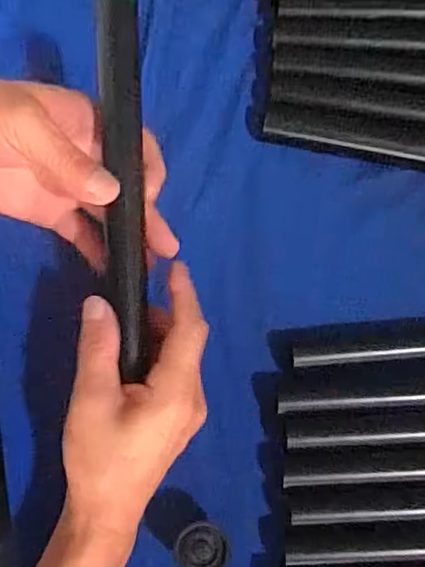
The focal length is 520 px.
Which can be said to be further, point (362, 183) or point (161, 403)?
point (362, 183)

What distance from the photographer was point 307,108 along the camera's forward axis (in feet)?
1.483

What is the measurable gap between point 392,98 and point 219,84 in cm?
13.3

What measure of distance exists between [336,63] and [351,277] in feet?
0.559

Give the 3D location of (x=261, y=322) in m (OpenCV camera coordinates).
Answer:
(0.035, 0.034, 0.391)

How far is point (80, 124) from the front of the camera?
340 millimetres

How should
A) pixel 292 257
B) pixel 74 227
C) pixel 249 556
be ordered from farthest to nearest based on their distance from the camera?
pixel 292 257 > pixel 74 227 > pixel 249 556

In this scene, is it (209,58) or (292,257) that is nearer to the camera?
(292,257)

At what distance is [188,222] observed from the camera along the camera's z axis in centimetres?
41.5

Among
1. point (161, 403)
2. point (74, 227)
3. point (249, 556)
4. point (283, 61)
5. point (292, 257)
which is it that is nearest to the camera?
point (161, 403)

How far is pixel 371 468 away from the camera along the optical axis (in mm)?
329

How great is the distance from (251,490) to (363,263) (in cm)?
18.8

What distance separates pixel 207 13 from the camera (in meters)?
0.504

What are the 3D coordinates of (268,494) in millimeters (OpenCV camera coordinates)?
(37, 142, 326)

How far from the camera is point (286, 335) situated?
0.386 meters

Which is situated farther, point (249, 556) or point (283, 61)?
point (283, 61)

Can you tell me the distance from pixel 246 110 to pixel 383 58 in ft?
0.357

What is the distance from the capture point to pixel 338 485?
324mm

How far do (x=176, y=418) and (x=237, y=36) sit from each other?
34.3 cm

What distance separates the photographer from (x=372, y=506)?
1.042ft

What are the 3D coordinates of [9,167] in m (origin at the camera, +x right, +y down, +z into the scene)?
(-0.125, -0.064, 0.343)

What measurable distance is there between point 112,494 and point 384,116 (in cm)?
34.3

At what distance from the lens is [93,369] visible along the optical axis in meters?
0.284
